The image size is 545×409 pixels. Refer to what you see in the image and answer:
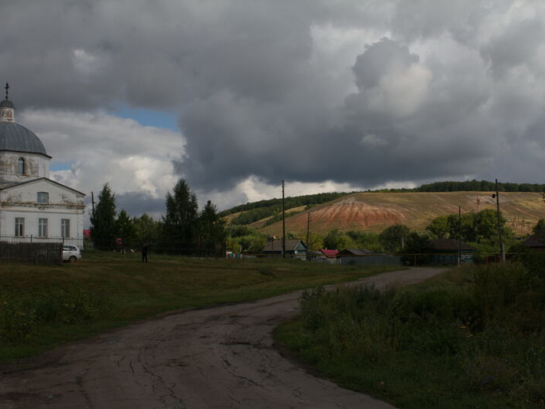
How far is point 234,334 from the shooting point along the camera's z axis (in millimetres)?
16235

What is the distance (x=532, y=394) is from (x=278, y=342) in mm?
7617

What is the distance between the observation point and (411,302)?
51.4 feet

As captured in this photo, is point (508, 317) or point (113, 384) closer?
point (113, 384)

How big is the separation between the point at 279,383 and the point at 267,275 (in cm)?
3353

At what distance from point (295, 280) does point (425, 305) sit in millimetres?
26335

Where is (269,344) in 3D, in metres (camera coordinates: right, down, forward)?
(-0.08, 3.73, 14.77)

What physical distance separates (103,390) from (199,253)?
48680 millimetres

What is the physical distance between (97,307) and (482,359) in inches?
570

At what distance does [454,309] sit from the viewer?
1493cm

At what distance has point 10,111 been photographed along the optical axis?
57020 mm

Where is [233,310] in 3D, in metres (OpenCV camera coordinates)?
(-1.61, 4.35, 22.69)

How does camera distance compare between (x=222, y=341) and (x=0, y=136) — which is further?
(x=0, y=136)

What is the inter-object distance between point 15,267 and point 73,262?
7.35 meters

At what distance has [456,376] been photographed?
9880mm

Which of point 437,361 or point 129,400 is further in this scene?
point 437,361

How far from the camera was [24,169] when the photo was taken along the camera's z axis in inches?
2151

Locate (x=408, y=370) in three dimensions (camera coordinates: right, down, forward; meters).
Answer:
(2.59, 3.14, 10.45)

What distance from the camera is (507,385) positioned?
8927 mm

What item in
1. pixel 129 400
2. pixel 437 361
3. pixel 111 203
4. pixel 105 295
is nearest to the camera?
pixel 129 400

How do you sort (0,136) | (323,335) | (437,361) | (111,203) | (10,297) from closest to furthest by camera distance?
(437,361) < (323,335) < (10,297) < (0,136) < (111,203)

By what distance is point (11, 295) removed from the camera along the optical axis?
61.4ft

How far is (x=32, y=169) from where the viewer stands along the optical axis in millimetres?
54954
